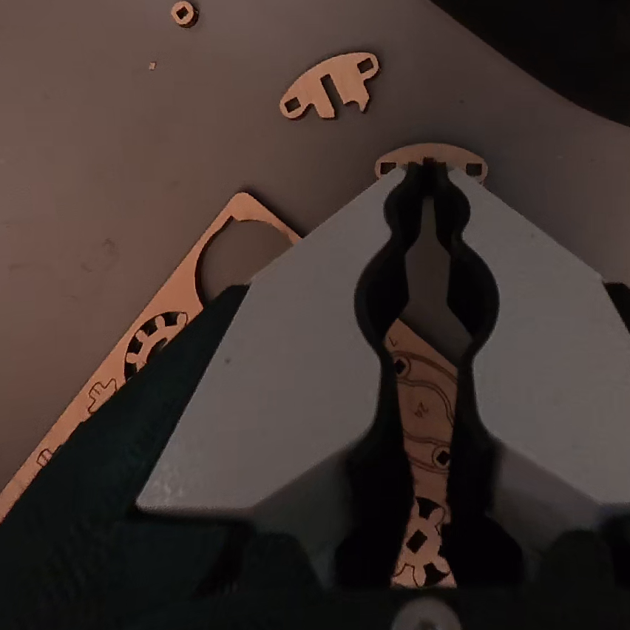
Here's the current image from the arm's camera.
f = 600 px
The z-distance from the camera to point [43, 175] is 20.0 cm.
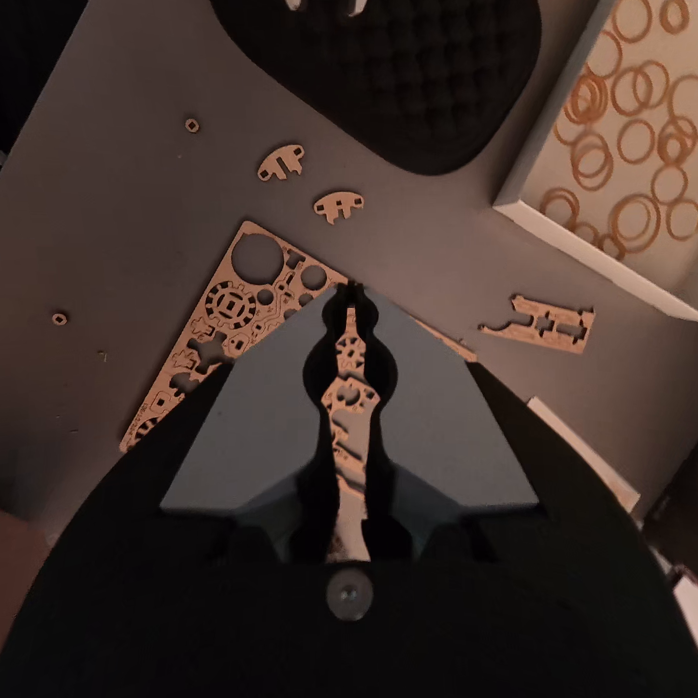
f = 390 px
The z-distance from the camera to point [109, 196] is 21.9 cm.
